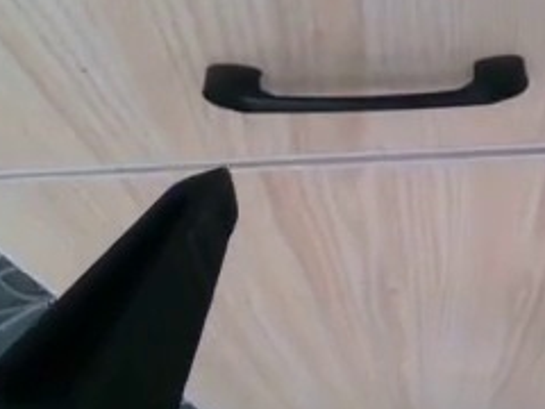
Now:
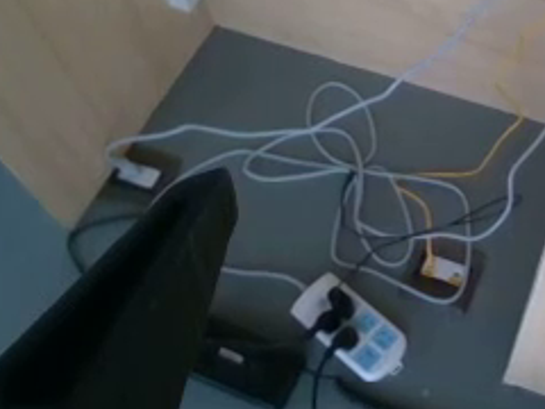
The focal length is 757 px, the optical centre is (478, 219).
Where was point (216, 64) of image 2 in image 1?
out of view
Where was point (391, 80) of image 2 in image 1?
hidden
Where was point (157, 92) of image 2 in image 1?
out of view
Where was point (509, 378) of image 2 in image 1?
out of view
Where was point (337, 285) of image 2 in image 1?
out of view
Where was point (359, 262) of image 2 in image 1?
hidden
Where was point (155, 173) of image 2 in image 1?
out of view
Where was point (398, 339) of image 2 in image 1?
out of view
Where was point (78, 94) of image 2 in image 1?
out of view
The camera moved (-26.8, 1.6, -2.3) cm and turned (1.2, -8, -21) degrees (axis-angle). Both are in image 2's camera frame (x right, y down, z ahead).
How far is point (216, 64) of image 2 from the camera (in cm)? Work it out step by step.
In image 1: out of view, so can't triangulate
Depth ~ 120.8 cm
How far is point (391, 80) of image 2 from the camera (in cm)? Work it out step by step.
In image 1: hidden, so can't triangulate
Depth ~ 121.0 cm
